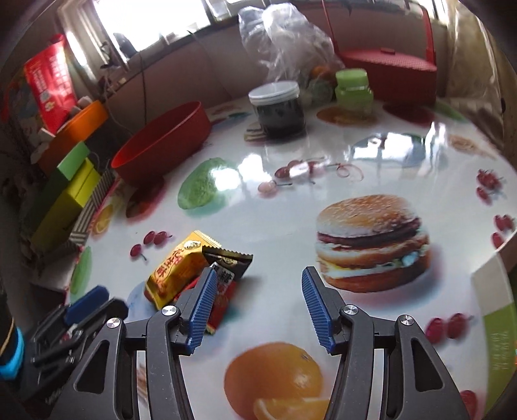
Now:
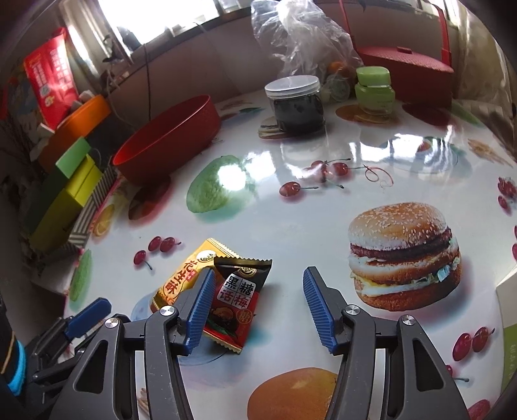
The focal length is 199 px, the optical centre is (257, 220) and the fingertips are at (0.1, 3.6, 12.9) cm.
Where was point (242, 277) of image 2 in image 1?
[223, 266]
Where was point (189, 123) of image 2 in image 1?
[181, 128]
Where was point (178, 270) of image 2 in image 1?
[167, 257]
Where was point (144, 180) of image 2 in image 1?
[140, 181]
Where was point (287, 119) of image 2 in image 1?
[269, 123]
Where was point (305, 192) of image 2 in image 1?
[280, 188]
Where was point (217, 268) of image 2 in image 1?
[205, 256]
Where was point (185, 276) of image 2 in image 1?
[173, 261]
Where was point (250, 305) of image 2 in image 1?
[227, 291]
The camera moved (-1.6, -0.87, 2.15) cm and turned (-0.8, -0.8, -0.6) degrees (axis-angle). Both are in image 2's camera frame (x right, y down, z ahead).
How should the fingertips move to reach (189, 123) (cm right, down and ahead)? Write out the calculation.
Match in image 1: (181, 128)
Lens distortion: too large to triangulate
Depth by eye ≈ 24.6 cm
Right of the camera ≈ -9.7 cm
Down from the camera ≈ -13.6 cm
From the fingertips = (right, down, depth) − fingertips = (-9.7, -13.6, 24.6) − (0.1, 3.6, 12.9) = (-9.8, -17.2, 11.7) cm
Would closing now pinch that exact spot? no
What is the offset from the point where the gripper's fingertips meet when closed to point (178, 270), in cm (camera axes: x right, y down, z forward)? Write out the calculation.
Match in image 1: (167, 257)
Lens distortion: small
Corrected for the turn = (167, 257) rotated by (0.8, 0.8, 0.6) degrees = (170, 253)
Disparity in y = 253 − 270 = -17 px
Pixels from centre = 253 − 220 = 33 px
Depth = (focal length × move down − pixels from centre × move ahead) ÷ disparity = (199 × (-0.87) − 33 × 2.15) ÷ (-17) = (-173.13 − 70.95) ÷ (-17) = -244.08 ÷ (-17) = 14.4 cm
Right of the camera ≈ -6.2 cm
Down from the camera ≈ 3.9 cm
From the fingertips = (right, down, depth) − fingertips = (-6.2, 3.9, 14.4) − (0.1, 3.6, 12.9) = (-6.3, 0.3, 1.5) cm
Would closing now pinch that exact spot? no
